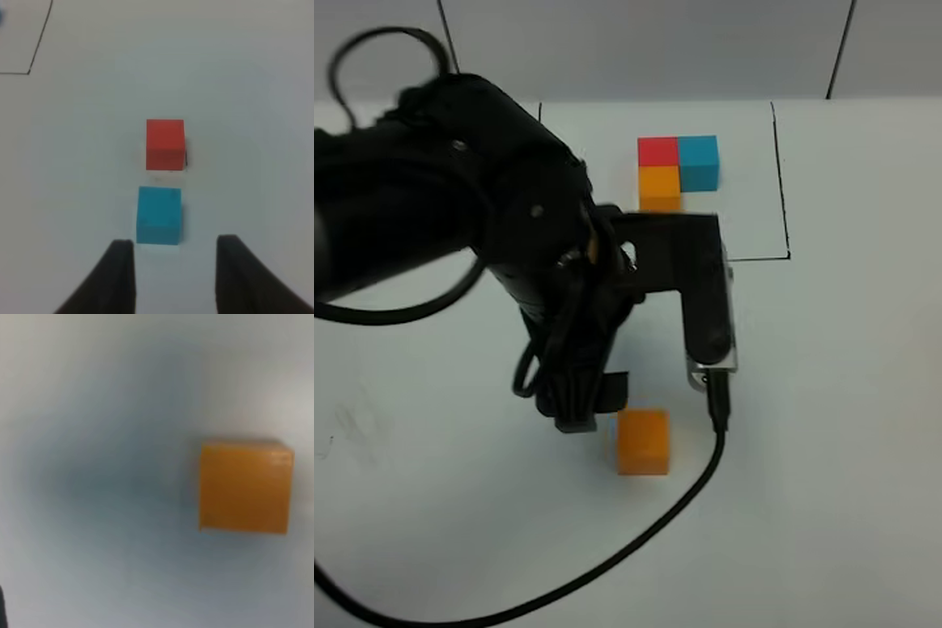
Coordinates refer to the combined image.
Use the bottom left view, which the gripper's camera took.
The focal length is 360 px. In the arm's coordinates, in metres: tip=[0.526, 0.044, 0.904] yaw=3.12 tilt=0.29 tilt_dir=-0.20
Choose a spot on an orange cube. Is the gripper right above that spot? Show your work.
Orange cube: at (246, 487)
Spot straight below the gripper: (215, 485)
Error right in the image ≈ 0.017 m
Error up in the image ≈ 0.000 m
Image right, in the arm's axes = (cos(yaw), sin(yaw)) = (cos(3.12), sin(3.12)) = (-1.000, 0.022)
Image up, in the arm's axes = (-sin(yaw), cos(yaw)) = (-0.022, -1.000)
Move = error right × image right + error up × image up = 0.017 × (-1.000, 0.022) + 0.000 × (-0.022, -1.000) = (-0.017, 0.000) m
New position = tip + move = (0.526, 0.044) + (-0.017, 0.000) = (0.509, 0.044) m
Length of the move = √((-0.017)² + 0.000²) = 0.017 m
Lined up (within 0.02 m)? 0.017 < 0.02, so yes
